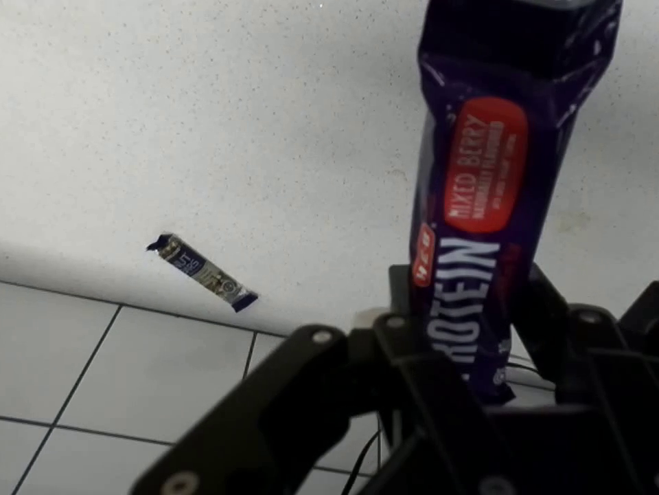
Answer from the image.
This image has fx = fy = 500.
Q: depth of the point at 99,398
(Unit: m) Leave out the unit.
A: 0.663
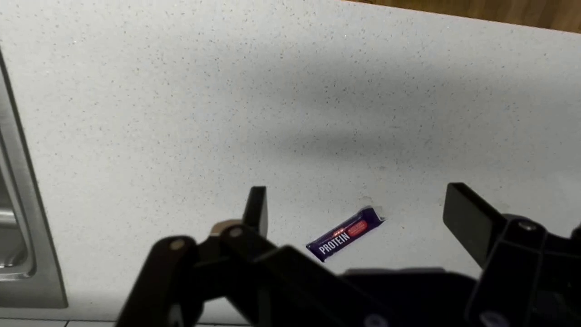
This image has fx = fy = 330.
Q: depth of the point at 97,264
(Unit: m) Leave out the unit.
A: 0.592
